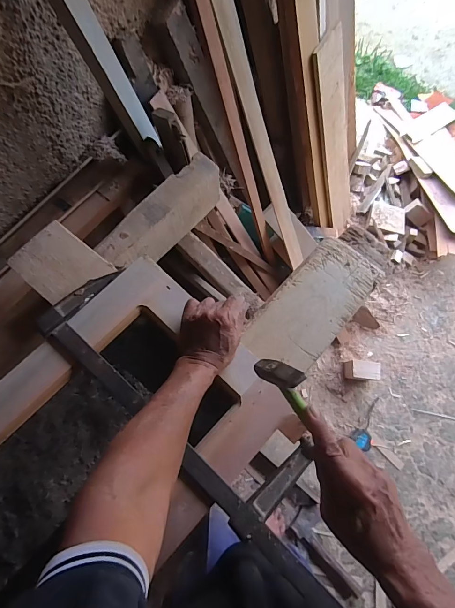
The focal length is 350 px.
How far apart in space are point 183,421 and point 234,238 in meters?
0.779

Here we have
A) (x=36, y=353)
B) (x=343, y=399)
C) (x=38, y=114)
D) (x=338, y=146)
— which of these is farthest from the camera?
(x=343, y=399)

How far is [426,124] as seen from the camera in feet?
5.381

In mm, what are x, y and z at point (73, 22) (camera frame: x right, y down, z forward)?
(-248, -453, 556)

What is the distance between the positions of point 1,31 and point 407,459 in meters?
1.543

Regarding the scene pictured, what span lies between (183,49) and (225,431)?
83.6 centimetres

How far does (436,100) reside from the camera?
1744 millimetres

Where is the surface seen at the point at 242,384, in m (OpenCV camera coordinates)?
(0.022, 0.122, 0.524)

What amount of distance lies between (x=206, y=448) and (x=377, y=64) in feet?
7.187

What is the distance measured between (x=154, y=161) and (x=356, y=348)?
3.193ft

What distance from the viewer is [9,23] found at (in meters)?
0.582

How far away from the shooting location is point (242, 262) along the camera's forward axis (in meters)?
1.151

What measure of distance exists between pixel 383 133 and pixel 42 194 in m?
1.516

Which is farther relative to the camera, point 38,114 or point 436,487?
point 436,487

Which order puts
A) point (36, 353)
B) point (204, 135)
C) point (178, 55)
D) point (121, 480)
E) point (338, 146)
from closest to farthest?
1. point (121, 480)
2. point (36, 353)
3. point (178, 55)
4. point (204, 135)
5. point (338, 146)

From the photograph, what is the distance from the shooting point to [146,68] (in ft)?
2.626

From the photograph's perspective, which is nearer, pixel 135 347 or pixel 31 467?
pixel 135 347

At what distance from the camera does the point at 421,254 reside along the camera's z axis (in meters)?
1.415

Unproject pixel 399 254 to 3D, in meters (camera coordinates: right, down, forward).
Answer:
(0.681, -0.198, 1.380)

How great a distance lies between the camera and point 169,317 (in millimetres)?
551

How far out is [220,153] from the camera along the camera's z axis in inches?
41.84

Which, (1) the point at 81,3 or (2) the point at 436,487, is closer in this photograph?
(1) the point at 81,3

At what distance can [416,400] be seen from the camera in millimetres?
1262
